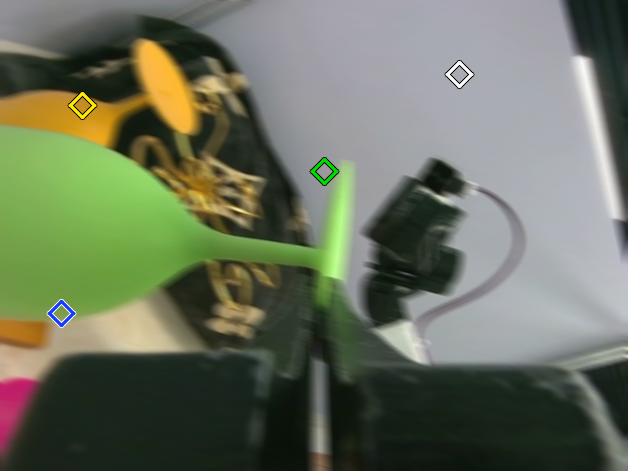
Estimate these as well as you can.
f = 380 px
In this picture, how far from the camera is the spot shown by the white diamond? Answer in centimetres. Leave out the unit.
76.1
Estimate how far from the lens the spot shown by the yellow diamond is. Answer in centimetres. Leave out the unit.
30.4
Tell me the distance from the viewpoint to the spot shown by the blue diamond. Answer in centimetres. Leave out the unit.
13.6
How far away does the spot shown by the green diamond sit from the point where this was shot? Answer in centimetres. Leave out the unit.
83.9
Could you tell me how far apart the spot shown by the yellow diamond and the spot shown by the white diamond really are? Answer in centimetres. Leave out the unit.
69.2
